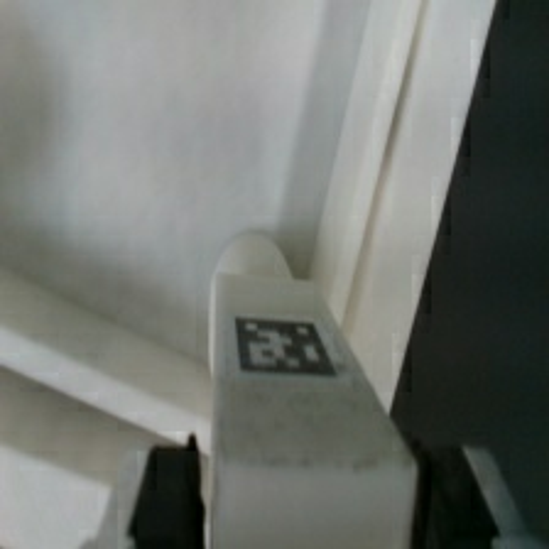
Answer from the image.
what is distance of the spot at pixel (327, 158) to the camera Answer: 0.15 m
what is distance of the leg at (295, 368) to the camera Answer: 0.08 m
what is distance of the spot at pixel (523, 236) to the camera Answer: 0.17 m
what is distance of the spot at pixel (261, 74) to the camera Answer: 0.14 m
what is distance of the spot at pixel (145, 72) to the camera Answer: 0.13 m
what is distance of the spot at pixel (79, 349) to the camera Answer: 0.12 m
